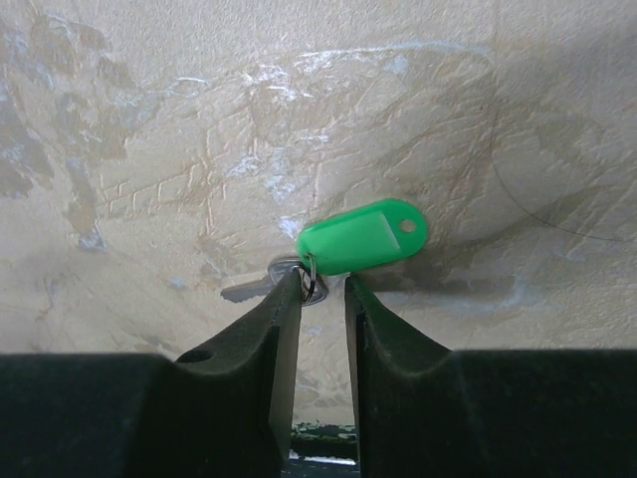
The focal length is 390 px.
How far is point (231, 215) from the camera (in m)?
0.152
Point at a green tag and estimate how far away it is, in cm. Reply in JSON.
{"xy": [383, 231], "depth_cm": 12.9}
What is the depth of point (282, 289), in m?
0.125
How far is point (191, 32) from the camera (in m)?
0.116
